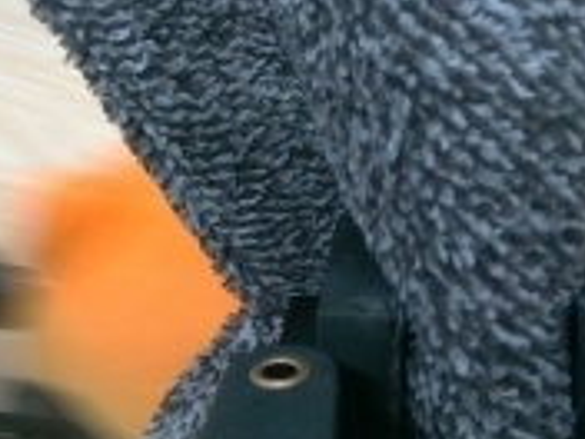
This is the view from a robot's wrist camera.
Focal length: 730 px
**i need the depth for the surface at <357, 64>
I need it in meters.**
0.071

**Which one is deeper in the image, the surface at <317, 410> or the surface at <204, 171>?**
surface at <204, 171>

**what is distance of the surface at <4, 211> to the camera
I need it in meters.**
0.340

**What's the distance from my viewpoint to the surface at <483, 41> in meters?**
0.065

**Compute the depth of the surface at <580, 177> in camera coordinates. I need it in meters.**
0.068

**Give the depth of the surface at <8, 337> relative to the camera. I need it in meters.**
0.298

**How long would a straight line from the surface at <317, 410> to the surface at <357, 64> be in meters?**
0.033

